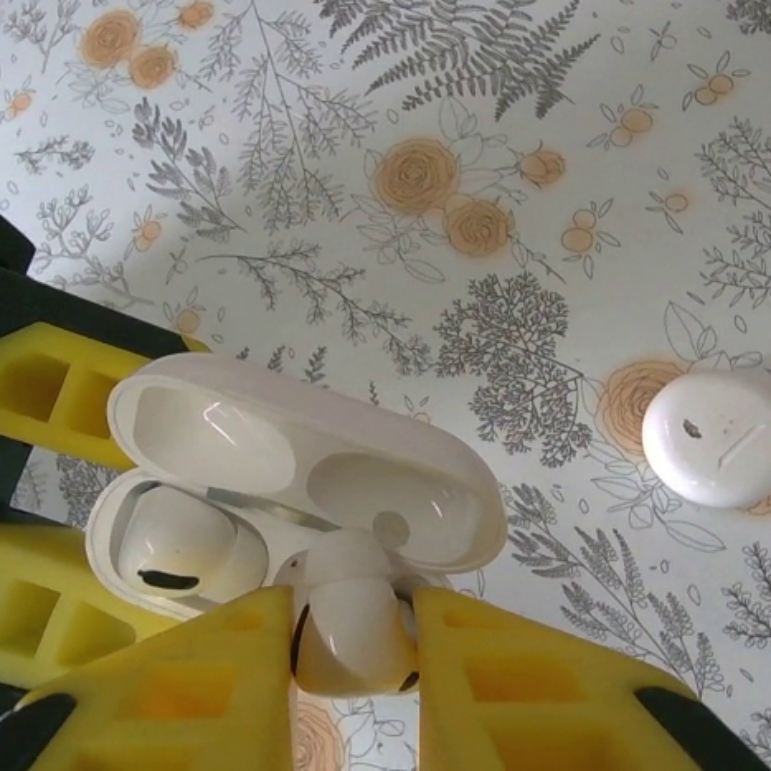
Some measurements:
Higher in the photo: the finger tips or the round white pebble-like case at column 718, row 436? the round white pebble-like case at column 718, row 436
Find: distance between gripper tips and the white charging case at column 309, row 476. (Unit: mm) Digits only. 22
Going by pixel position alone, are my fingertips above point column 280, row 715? yes
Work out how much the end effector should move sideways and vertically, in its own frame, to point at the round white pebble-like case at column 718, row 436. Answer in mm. right by 130; down by 42
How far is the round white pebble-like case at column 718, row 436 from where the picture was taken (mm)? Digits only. 223
